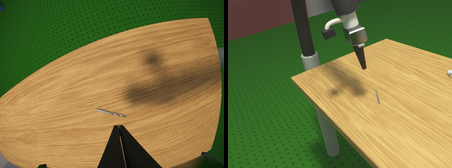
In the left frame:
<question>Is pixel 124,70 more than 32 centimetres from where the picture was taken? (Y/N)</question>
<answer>N</answer>
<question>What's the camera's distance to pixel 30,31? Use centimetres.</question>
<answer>about 95.1 centimetres</answer>
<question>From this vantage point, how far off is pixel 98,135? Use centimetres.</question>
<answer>about 28.0 centimetres</answer>
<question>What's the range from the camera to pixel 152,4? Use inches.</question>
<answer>about 32.2 inches</answer>
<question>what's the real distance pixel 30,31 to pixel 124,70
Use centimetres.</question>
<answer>about 146.6 centimetres</answer>
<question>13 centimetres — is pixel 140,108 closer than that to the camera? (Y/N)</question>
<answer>N</answer>
